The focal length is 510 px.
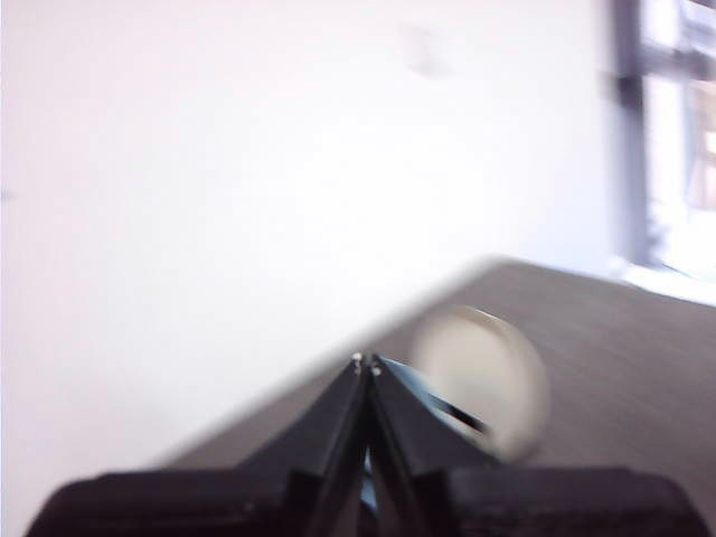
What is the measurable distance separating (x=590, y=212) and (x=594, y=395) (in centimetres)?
95.3

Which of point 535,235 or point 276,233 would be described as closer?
point 276,233

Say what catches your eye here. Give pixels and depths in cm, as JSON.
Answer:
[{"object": "beige plate", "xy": [483, 380], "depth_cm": 72.1}]

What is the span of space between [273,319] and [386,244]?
28.5 cm

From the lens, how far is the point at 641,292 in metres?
0.970

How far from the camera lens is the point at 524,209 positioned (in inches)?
52.60

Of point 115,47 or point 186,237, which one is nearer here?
point 115,47

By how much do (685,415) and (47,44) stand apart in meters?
0.959

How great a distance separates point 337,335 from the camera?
1.039m

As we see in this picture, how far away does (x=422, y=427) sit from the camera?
0.092 meters

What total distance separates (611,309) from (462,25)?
63.7cm

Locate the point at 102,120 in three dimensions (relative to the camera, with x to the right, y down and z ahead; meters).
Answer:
(-0.356, -0.202, 0.690)

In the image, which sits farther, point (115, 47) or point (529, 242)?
point (529, 242)

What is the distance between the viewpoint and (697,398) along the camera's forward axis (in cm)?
71.2

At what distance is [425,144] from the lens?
3.487 feet

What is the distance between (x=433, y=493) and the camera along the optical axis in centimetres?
6.1

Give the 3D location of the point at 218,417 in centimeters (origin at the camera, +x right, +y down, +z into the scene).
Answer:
(-26.4, 26.6, 91.2)

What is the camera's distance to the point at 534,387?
2.630ft
